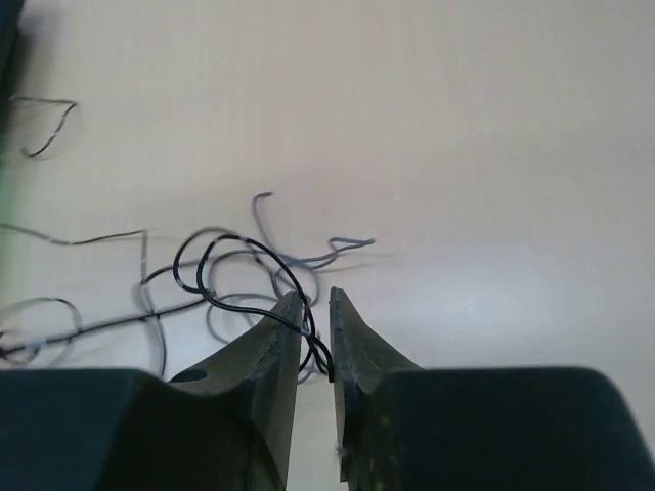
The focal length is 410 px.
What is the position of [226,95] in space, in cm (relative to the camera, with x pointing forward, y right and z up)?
(28.3, -7.2, 10.7)

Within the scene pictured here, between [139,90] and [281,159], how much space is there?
0.404 feet

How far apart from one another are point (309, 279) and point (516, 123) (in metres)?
0.165

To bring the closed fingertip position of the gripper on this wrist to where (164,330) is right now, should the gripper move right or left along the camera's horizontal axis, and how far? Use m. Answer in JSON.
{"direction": "left", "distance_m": 0.094}

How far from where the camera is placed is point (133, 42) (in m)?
0.304

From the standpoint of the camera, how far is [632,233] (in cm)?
23.1

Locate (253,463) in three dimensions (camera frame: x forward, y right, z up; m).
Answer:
(0.063, -0.012, -0.034)

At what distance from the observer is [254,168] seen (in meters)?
0.265

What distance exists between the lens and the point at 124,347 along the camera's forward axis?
0.240m

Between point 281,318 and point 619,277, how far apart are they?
21.0 cm

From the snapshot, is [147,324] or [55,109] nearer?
[147,324]

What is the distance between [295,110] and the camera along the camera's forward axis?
274mm

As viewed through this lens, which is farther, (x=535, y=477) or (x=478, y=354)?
(x=478, y=354)

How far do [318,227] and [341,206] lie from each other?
0.064 feet

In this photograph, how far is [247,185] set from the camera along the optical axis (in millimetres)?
262

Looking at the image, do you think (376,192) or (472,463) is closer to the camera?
(472,463)

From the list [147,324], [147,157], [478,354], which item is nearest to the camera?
[478,354]

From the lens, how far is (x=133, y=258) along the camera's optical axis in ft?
0.837

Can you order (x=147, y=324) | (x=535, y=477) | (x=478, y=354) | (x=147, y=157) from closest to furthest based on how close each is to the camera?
1. (x=535, y=477)
2. (x=478, y=354)
3. (x=147, y=324)
4. (x=147, y=157)

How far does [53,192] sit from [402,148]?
23.7 cm

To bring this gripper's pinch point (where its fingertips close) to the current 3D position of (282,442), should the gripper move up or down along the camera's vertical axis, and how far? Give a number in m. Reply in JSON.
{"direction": "down", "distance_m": 0.026}

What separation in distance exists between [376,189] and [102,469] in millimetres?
235

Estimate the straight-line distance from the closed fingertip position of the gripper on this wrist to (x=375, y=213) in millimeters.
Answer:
113

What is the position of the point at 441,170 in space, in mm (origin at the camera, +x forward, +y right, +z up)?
(253, 70, 49)

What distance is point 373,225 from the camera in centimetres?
24.7

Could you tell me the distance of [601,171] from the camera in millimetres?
243

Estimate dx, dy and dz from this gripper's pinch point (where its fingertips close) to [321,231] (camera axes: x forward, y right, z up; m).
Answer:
(0.100, 0.001, 0.029)
